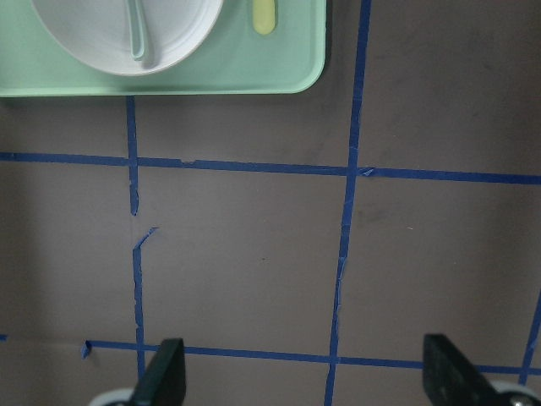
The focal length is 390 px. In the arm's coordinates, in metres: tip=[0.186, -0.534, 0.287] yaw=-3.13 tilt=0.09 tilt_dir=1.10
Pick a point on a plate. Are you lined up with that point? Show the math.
Plate: pixel (90, 30)
Where the gripper would land: (295, 209)
Offset right in the image: about -0.205 m
Offset up in the image: about 0.192 m
Image right, in the arm's axes = (cos(yaw), sin(yaw)) = (cos(-3.13), sin(-3.13)) = (-1.000, -0.012)
Image up, in the arm's axes = (-sin(yaw), cos(yaw)) = (0.012, -1.000)
Move = offset right * image right + offset up * image up = -0.205 * (-1.000, -0.012) + 0.192 * (0.012, -1.000) = (0.207, -0.190) m
Target = tip + move = (0.186, -0.534) + (0.207, -0.190) = (0.393, -0.724) m
Length of the move = sqrt(0.207^2 + (-0.190)^2) = 0.281 m
Lined up (within 0.02 m)? 0.281 >= 0.02, so no
